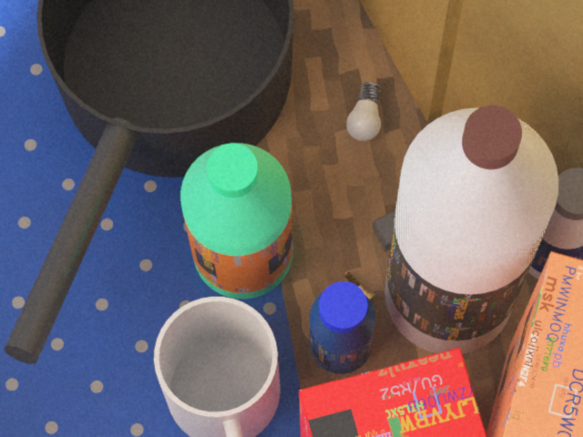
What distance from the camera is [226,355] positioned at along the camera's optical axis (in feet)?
3.96

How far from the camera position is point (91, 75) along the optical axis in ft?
4.16

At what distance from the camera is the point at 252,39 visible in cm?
127.5

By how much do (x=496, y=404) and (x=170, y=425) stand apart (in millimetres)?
219

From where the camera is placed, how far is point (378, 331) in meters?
1.21

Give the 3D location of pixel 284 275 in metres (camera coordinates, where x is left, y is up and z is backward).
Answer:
(0.005, -0.039, -1.222)

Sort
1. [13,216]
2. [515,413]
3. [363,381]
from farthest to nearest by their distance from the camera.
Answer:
[13,216]
[363,381]
[515,413]

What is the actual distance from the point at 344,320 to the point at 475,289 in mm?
98

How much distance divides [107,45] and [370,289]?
0.846 ft

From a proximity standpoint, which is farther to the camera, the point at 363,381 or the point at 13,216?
the point at 13,216

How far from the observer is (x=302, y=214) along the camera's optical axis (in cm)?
123.9

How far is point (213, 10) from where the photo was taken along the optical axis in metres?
1.28

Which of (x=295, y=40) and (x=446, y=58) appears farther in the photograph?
(x=295, y=40)

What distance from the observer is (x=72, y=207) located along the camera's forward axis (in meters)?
1.13

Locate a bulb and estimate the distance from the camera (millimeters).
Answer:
(365, 114), 1236 millimeters

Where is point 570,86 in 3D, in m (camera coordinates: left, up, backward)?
(-0.164, 0.078, -1.053)

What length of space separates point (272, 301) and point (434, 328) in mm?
129

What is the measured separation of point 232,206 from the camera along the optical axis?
3.559 ft
